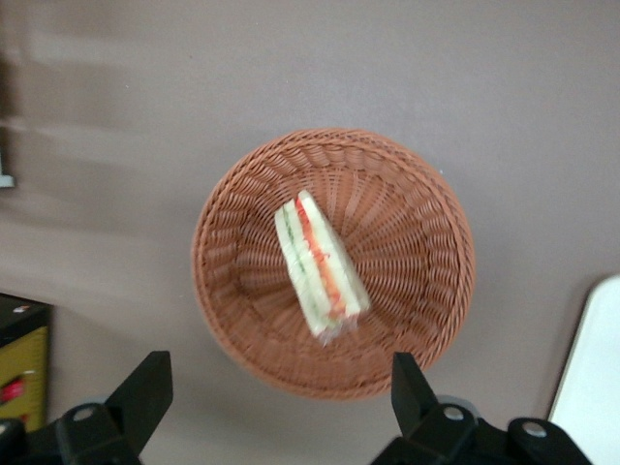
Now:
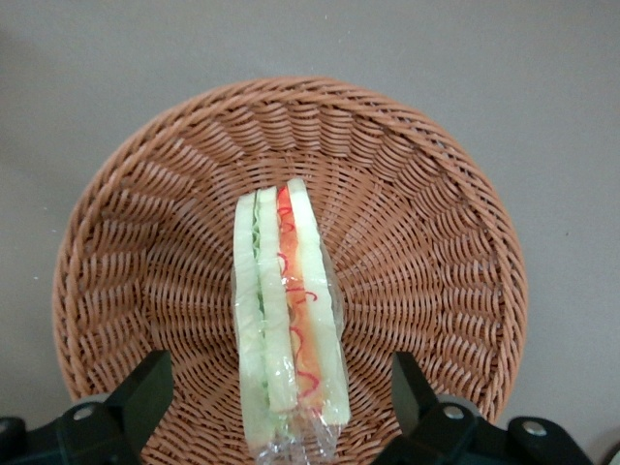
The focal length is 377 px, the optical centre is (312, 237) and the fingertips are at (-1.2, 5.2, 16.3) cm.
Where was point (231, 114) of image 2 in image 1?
[253, 170]
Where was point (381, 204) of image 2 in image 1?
[360, 185]
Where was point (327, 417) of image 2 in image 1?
[348, 312]
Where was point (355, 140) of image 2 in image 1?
[329, 155]
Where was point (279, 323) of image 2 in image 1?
[312, 274]
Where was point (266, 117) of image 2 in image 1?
[273, 163]
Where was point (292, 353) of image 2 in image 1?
[323, 287]
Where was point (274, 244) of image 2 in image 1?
[300, 234]
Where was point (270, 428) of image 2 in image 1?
[322, 324]
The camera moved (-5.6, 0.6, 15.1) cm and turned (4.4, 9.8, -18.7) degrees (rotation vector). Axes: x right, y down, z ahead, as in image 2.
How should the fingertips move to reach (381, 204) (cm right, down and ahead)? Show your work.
Same point in image 1: (360, 185)
Lens distortion: small
Without the rotation = (360, 185) rotated by (-4.4, -9.8, 18.7) degrees = (305, 222)
Parallax in x = 305 - 381 = -76 px
Pixels from centre = 305 - 312 = -7 px
Depth = (focal length * move right - pixels from centre * move ahead) / parallax = (377 * (-5.6) - (-7) * 15.1) / (-76) = (-2111.2 - (-105.7)) / (-76) = -2005.5 / (-76) = 26.4 cm
Right of the camera = (x - centre x) * depth / focal length = (381 - 312) * 26.4 / 377 = 4.8 cm
Down from the camera = (y - centre y) * depth / focal length = (204 - 237) * 26.4 / 377 = -2.3 cm
From the fingertips = (right, down, depth) - fingertips = (4.8, -2.3, 26.4) - (-1.2, 5.2, 16.3) = (6.0, -7.5, 10.1) cm
Between the fingers? no
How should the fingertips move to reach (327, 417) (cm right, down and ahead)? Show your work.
Same point in image 1: (348, 312)
Lens distortion: small
Without the rotation = (348, 312) rotated by (-4.4, -9.8, 18.7) degrees = (253, 340)
Parallax in y = 340 - 417 = -77 px
Pixels from centre = 340 - 237 = 103 px
Depth = (focal length * move down - pixels from centre * move ahead) / parallax = (377 * 0.6 - 103 * 15.1) / (-77) = (226.2 - 1555.3) / (-77) = -1329.1 / (-77) = 17.3 cm
Right of the camera = (x - centre x) * depth / focal length = (327 - 312) * 17.3 / 377 = 0.7 cm
Down from the camera = (y - centre y) * depth / focal length = (417 - 237) * 17.3 / 377 = 8.3 cm
From the fingertips = (right, down, depth) - fingertips = (0.7, 8.3, 17.3) - (-1.2, 5.2, 16.3) = (1.9, 3.1, 1.0) cm
Between the fingers? no
